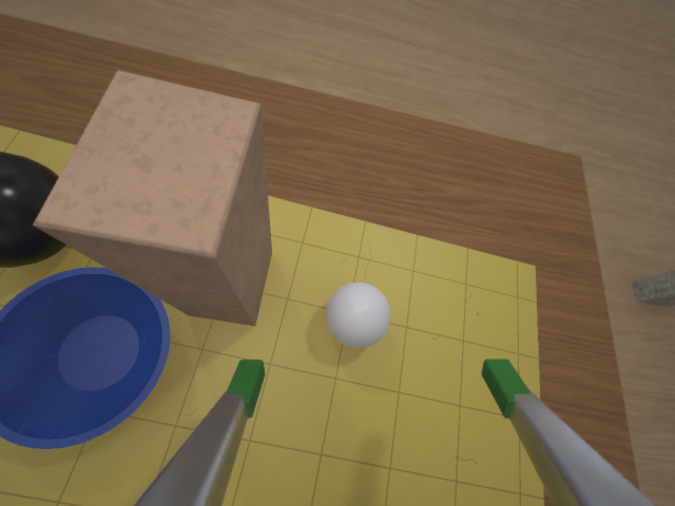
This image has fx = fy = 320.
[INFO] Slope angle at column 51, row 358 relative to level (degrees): 42°
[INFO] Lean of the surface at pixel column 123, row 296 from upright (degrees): 43°
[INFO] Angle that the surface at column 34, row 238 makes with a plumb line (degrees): 14°
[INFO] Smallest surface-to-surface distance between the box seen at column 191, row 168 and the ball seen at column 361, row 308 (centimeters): 3.8 centimeters
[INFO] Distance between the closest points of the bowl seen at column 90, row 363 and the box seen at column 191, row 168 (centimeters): 0.5 centimeters
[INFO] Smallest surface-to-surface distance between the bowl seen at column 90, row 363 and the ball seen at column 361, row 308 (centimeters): 7.9 centimeters
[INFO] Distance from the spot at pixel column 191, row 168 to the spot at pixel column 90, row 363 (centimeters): 14.8 centimeters
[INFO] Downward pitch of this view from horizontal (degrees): 68°
